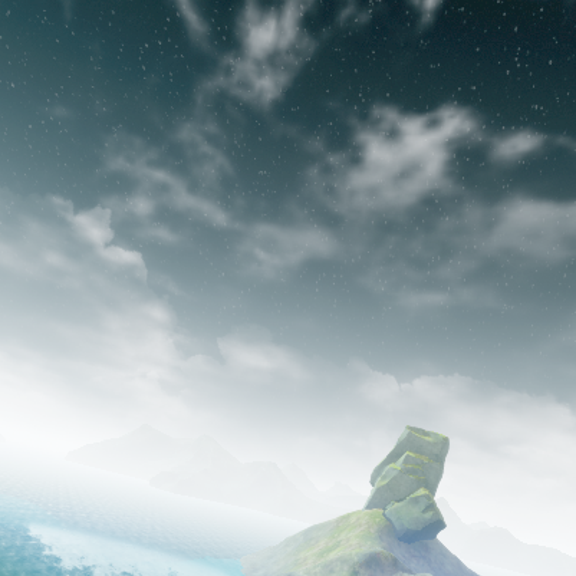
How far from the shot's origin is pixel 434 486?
66.5 m

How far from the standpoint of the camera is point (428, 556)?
5805 centimetres

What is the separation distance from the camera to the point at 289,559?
59.7 m

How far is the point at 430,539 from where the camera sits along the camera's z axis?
199ft

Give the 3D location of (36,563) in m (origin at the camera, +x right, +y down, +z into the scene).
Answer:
(-39.57, 43.66, 61.73)

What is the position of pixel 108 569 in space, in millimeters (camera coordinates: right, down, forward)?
(-27266, 43032, 60910)

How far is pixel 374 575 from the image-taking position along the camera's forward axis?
42912 mm

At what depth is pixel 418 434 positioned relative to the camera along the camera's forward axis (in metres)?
71.9

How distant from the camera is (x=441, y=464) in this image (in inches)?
2713

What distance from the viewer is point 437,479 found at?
6680cm

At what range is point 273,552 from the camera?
65844 mm
